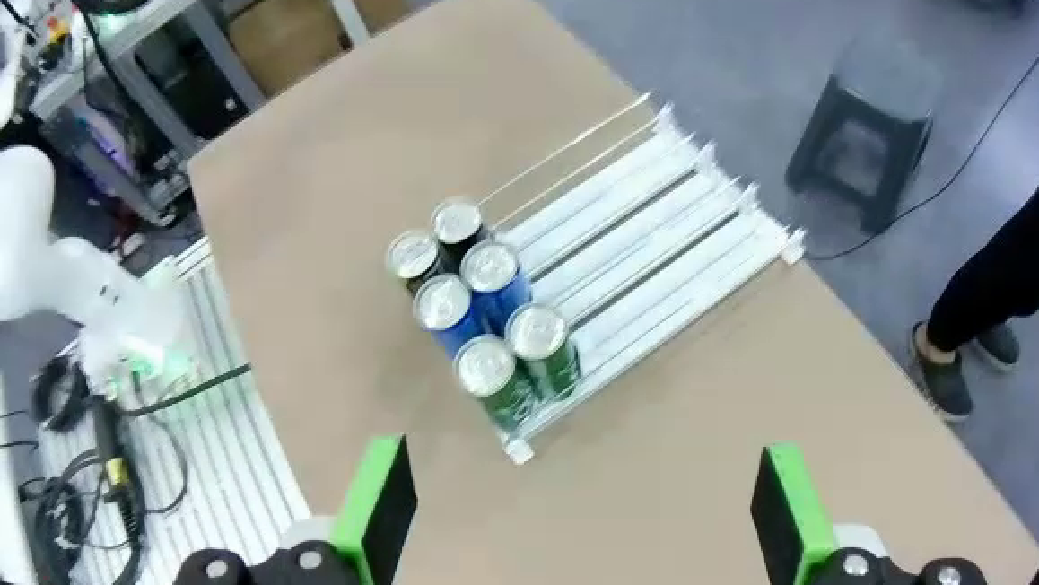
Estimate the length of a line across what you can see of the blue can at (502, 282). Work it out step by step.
Physical size ≈ 4.8 cm
Edge pixels: (474, 297), (522, 273)
Size in pixels = sqrt((522 - 474)^2 + (297 - 273)^2) = 54 px
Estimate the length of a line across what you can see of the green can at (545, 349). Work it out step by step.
Physical size ≈ 4.5 cm
Edge pixels: (524, 363), (570, 335)
Size in pixels = sqrt((570 - 524)^2 + (363 - 335)^2) = 54 px
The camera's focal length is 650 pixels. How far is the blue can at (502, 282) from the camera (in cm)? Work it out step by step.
Depth = focal length * physical size / size in pixels = 650 * 4.8 / 54 = 57.8 cm
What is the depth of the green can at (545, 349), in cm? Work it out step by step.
Depth = focal length * physical size / size in pixels = 650 * 4.5 / 54 = 54.2 cm
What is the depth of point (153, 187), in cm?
185.5
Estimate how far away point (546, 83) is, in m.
0.853
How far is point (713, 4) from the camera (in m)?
2.103
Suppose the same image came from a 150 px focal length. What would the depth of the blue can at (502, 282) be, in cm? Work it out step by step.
Depth = focal length * physical size / size in pixels = 150 * 4.8 / 54 = 13.3 cm
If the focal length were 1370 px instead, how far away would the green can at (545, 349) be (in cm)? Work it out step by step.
Depth = focal length * physical size / size in pixels = 1370 * 4.5 / 54 = 114.2 cm
